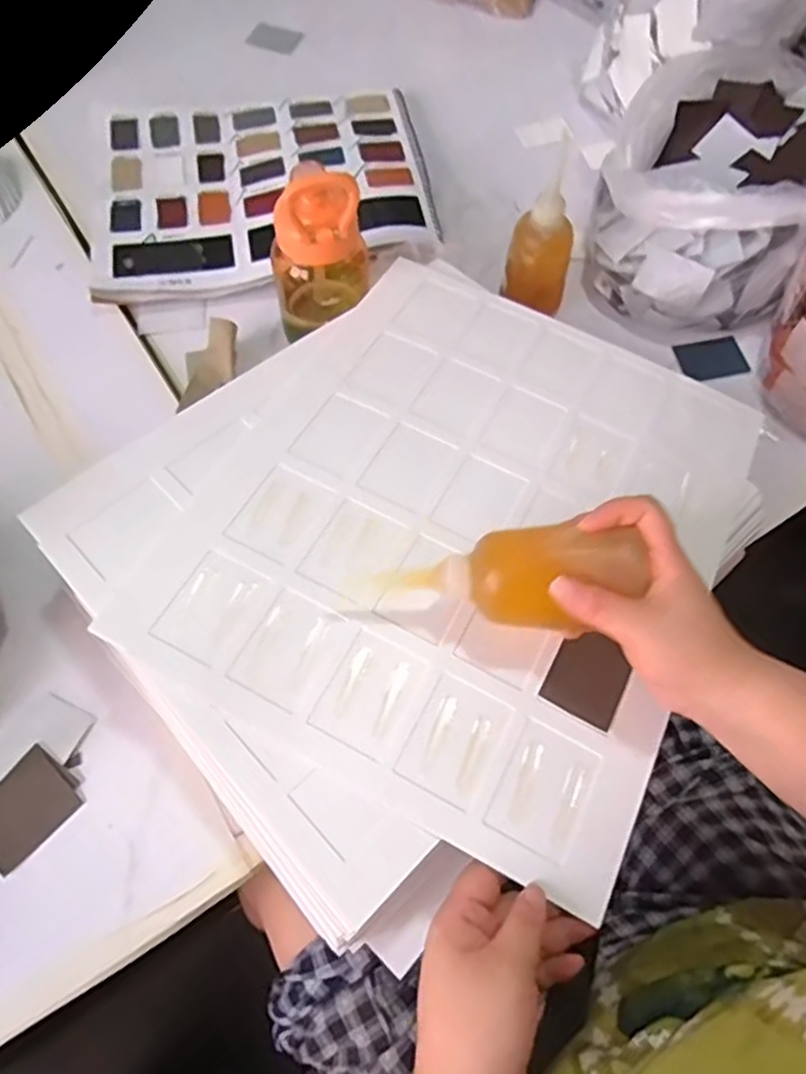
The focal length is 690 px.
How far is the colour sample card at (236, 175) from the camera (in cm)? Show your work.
Endpoints: (91, 252), (438, 223)
Actual size ~ 38.2 cm
Size in pixels = sqrt((438 - 91)**2 + (252 - 223)**2) = 348 px
Depth = focal length * actual size / size in pixels = 690 * 38.2 / 348 = 75.7 cm
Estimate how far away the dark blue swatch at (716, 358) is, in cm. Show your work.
Endpoints: (679, 366), (743, 353)
Actual size ~ 6.6 cm
Size in pixels = sqrt((743 - 679)**2 + (366 - 353)**2) = 65 px
Depth = focal length * actual size / size in pixels = 690 * 6.6 / 65 = 70.1 cm
